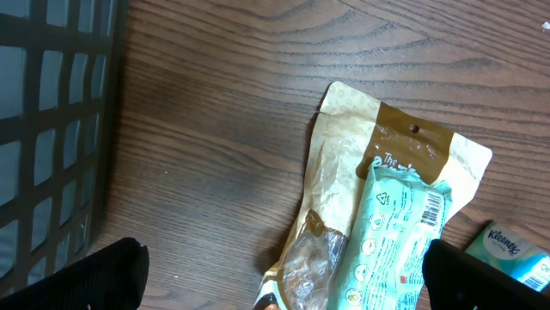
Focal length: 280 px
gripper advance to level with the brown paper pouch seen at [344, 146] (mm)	123
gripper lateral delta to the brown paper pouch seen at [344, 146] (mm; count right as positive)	52
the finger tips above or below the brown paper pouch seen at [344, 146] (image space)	below
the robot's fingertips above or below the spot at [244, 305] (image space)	above
